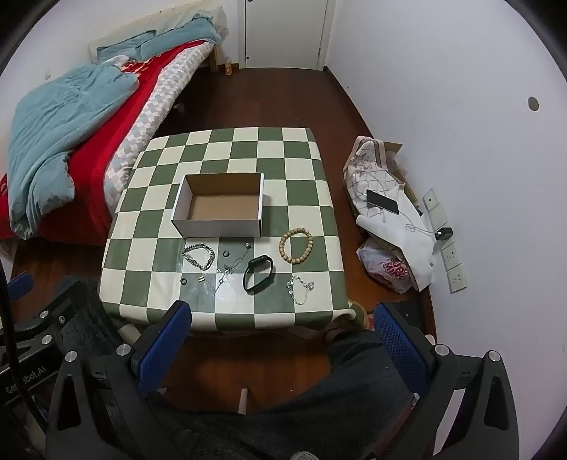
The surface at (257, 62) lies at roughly 69.9 inches from the camera.
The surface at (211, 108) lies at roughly 55.5 inches from the camera.
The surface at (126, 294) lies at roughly 14.9 inches from the camera.
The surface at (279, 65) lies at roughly 72.6 inches from the camera.
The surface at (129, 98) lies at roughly 26.3 inches from the camera.
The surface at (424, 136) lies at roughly 29.6 inches from the camera.
